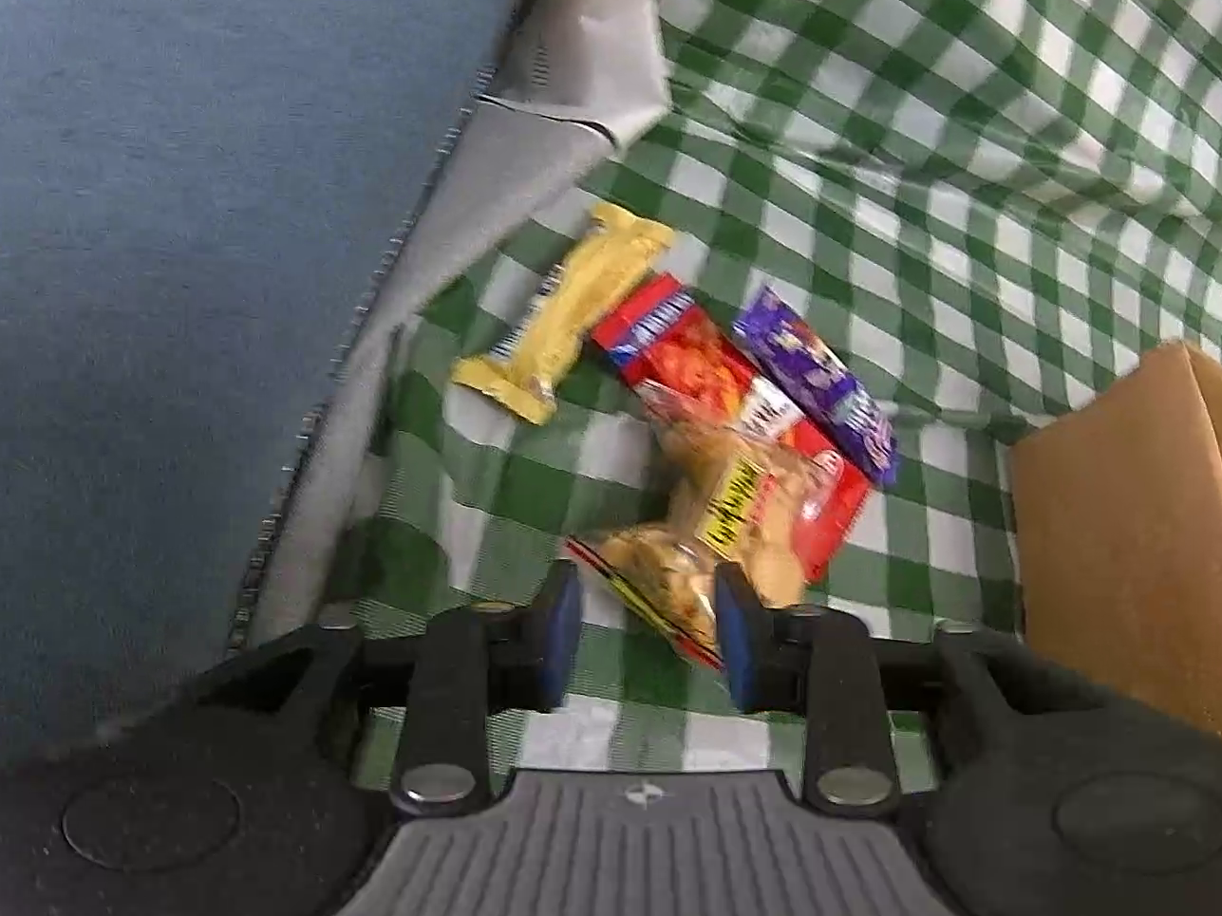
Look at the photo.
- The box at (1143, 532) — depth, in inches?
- 10.4 inches.
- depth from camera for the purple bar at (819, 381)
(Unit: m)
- 0.304 meters.
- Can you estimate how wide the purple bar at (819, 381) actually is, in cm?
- 2.9 centimeters.
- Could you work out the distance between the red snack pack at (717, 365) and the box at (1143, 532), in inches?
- 8.6 inches.
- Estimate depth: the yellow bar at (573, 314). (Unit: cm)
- 28.7 centimeters.
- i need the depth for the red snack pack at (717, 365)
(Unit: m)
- 0.313 meters.
